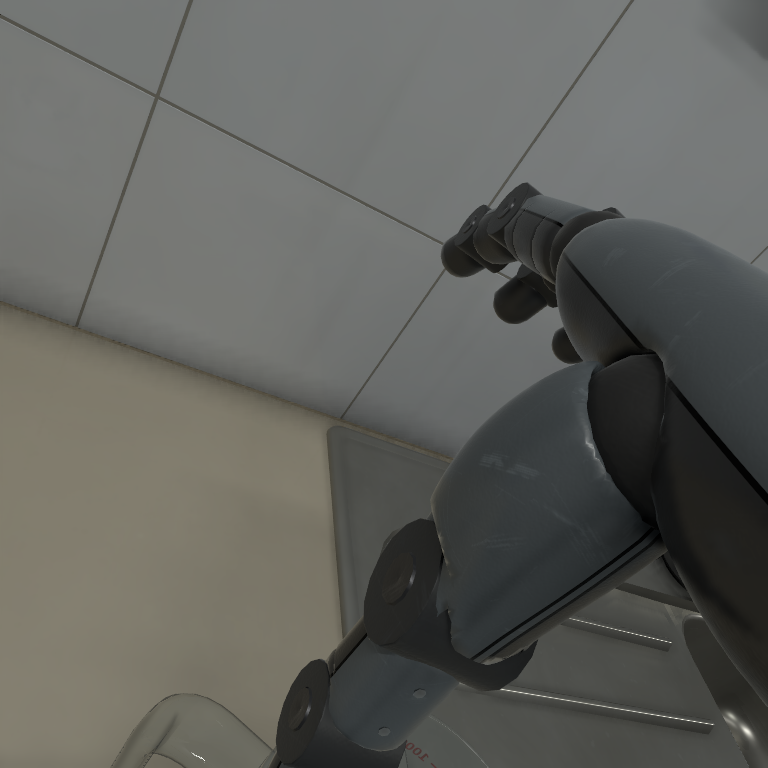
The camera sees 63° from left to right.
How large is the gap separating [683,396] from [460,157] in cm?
43.2

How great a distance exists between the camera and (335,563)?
1.581ft

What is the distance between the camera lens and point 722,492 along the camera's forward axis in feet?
0.212

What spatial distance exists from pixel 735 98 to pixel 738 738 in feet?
2.716

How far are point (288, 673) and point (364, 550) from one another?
0.419 ft

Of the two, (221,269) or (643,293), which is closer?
(643,293)

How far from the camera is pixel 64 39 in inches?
15.43

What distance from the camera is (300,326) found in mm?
547

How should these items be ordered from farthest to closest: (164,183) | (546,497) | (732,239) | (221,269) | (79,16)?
(732,239) > (221,269) > (164,183) > (79,16) > (546,497)

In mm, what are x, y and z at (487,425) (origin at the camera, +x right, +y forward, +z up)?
(16, 97, -6)

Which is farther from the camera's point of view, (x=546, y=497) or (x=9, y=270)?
(x=9, y=270)

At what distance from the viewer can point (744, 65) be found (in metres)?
0.454

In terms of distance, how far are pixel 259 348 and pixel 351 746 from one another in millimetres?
467

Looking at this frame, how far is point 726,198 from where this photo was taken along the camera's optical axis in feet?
1.709

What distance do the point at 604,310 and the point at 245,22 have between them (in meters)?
0.390

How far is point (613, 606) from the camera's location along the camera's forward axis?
0.647 m

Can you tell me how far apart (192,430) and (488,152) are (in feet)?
1.041

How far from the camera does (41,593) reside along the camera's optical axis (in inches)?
13.85

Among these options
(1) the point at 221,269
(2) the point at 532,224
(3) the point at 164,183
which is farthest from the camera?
(1) the point at 221,269

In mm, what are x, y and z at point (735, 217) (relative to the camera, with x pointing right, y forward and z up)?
(300, 534, 142)

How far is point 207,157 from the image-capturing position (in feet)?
1.469

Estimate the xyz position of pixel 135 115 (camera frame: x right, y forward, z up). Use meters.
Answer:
(-0.169, 0.424, 0.182)
